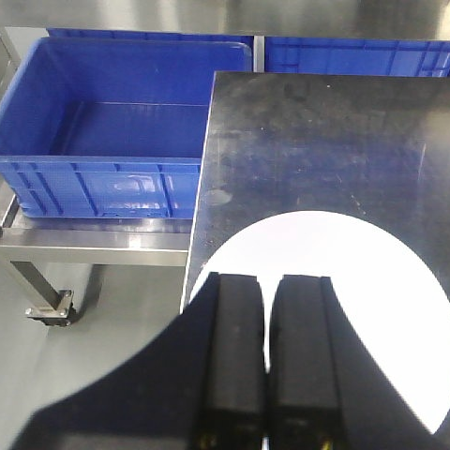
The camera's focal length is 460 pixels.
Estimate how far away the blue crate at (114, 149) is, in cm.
94.3
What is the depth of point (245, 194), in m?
0.414
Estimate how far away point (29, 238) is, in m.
0.855
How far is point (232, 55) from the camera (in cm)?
95.9
